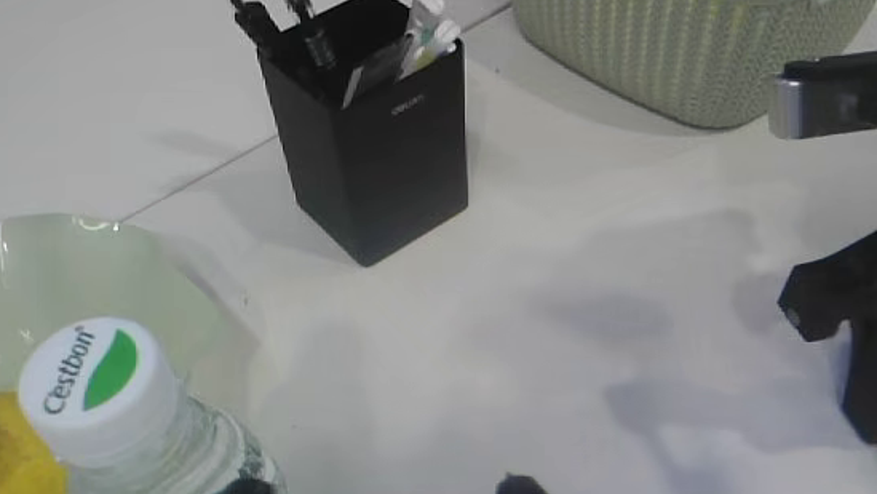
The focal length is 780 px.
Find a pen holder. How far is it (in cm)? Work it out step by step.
Location: (377, 173)
Edge pixels: (284, 150), (464, 103)
Apparent size = √((464 − 284)² + (150 − 103)²) = 186 px
True size ≈ 9.8 cm
Distance from the camera = focal length × true size / apparent size = 780 × 9.8 / 186 = 41.1 cm
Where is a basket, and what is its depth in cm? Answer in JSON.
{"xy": [694, 50], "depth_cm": 41.7}
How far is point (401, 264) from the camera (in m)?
0.428
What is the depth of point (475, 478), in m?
0.343
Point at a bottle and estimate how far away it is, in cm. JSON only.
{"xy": [147, 453], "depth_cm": 18.3}
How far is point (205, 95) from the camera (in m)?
0.553
